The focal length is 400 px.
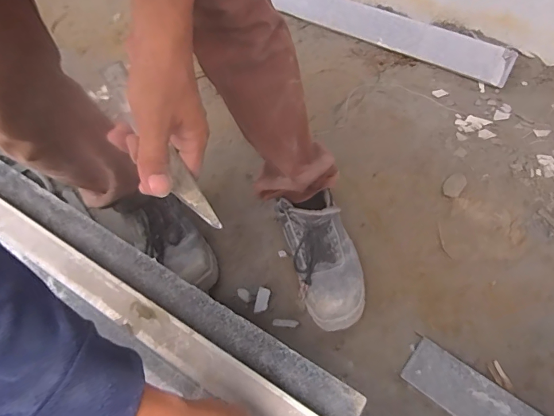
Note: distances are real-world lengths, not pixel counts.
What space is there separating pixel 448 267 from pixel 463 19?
74.9cm

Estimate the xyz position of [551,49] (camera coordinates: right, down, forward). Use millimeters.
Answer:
(708, -412, 908)

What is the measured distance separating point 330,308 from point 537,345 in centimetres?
35.0

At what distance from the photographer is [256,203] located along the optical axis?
86.4 centimetres

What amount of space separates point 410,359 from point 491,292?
193mm

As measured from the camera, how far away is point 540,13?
2.919 ft

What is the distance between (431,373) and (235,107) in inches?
19.11

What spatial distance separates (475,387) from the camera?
56.3 cm

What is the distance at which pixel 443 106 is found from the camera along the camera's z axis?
908 mm

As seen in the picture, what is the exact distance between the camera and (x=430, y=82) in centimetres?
98.6

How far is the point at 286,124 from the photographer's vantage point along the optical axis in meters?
0.52

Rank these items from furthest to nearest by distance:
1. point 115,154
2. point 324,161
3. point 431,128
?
1. point 431,128
2. point 324,161
3. point 115,154

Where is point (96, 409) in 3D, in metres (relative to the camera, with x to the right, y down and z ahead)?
(-0.106, 0.122, 0.274)

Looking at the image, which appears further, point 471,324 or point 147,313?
point 471,324

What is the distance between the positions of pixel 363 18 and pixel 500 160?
1.977ft

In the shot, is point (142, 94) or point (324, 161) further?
point (324, 161)

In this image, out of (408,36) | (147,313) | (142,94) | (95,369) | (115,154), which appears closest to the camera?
(95,369)

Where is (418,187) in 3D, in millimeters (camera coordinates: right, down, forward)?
(299, -44, 799)

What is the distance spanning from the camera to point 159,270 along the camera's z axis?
0.56 metres

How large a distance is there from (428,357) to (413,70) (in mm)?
743

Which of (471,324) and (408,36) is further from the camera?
(408,36)

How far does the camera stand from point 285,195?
0.67 metres

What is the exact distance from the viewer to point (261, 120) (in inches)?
20.30
